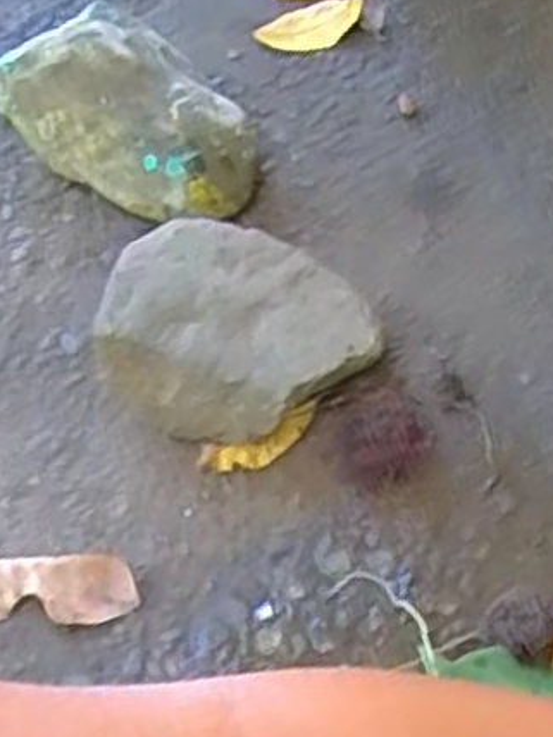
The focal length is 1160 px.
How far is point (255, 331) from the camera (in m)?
0.69
